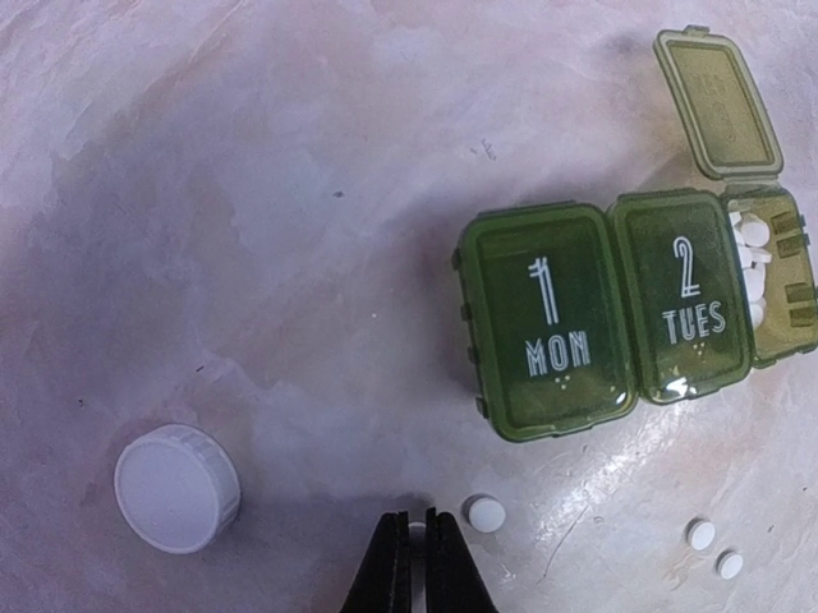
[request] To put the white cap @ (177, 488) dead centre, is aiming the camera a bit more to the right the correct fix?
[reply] no
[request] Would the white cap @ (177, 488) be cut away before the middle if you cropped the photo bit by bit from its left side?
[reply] yes
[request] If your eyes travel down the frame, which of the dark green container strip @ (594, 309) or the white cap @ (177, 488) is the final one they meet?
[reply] the white cap
